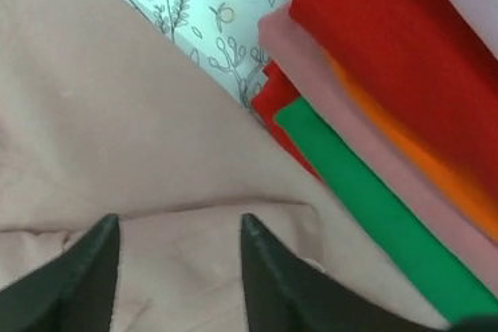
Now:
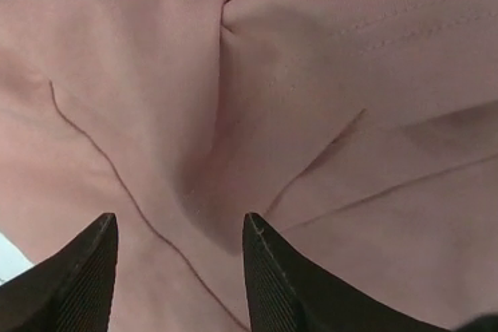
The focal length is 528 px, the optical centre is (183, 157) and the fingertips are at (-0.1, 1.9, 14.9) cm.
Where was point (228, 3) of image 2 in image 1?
[66, 241]
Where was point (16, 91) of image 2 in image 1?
out of view
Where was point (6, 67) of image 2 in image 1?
out of view
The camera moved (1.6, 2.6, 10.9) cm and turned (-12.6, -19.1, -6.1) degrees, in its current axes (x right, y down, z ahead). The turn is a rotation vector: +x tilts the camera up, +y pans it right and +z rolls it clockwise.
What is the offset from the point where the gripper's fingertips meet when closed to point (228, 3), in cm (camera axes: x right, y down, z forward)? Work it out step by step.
In image 1: (66, 241)
Lens distortion: small
Without the rotation = (66, 241) rotated by (12.6, 19.1, 6.1) degrees = (243, 120)
Shift in y = 120 - 3 = 117 px
Pixels from centre = 120 - 157 = -37 px
Depth = (focal length * move down - pixels from centre * move ahead) / shift = (528 * 2.6 - (-37) * 10.9) / 117 = (1372.8 - (-403.3)) / 117 = 1776.1 / 117 = 15.2 cm
Right of the camera = (x - centre x) * depth / focal length = (228 - 183) * 15.2 / 528 = 1.3 cm
Down from the camera = (y - centre y) * depth / focal length = (3 - 157) * 15.2 / 528 = -4.4 cm
From the fingertips = (right, down, depth) - fingertips = (1.3, -4.4, 15.2) - (-0.1, 1.9, 14.9) = (1.4, -6.3, 0.3) cm
Would the fingertips close on that exact spot? no
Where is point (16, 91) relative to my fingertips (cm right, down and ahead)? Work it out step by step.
In image 1: out of view, so can't triangulate
Estimated depth ≈ 18.4 cm
Right of the camera = (x - centre x) * depth / focal length = (16 - 183) * 18.4 / 528 = -5.8 cm
Down from the camera = (y - centre y) * depth / focal length = (91 - 157) * 18.4 / 528 = -2.3 cm
From the fingertips = (right, down, depth) - fingertips = (-5.8, -2.3, 18.4) - (-0.1, 1.9, 14.9) = (-5.7, -4.2, 3.5) cm
Would the fingertips close on that exact spot? no
